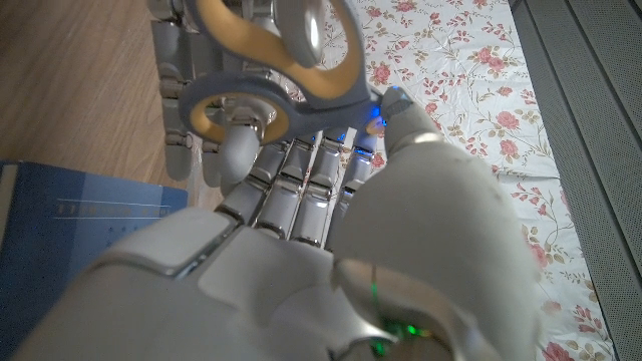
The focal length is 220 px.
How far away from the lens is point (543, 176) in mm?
629

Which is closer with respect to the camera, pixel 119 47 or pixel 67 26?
pixel 67 26

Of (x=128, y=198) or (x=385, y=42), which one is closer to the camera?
(x=128, y=198)

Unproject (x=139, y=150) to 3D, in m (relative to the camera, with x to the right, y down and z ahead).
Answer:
(-0.217, -0.040, 0.260)

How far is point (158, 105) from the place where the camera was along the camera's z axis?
283 millimetres

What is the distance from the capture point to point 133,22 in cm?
24.5

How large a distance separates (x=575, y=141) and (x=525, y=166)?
105.3cm

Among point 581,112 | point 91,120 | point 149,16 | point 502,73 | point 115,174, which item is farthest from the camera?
point 581,112

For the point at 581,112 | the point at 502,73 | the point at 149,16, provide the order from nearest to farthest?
the point at 149,16 < the point at 502,73 < the point at 581,112

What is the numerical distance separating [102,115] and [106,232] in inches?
4.14

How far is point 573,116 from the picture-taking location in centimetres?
129.8

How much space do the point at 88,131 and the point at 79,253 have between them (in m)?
0.102

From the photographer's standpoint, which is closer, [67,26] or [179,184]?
[67,26]

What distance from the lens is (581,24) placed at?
4.781ft

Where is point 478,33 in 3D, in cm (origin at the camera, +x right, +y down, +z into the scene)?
(55.6, -51.7, 80.4)

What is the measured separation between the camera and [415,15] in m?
0.850

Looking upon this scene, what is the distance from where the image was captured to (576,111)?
4.272 ft

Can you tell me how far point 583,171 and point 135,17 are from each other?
6.111 ft

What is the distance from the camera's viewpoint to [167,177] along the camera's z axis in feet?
0.987

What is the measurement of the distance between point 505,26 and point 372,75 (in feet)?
1.707

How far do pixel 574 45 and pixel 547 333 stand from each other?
1838 mm

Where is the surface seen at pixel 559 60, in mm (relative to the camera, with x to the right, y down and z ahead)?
(1502, -757, 1427)

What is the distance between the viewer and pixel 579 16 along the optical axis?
147.5 cm
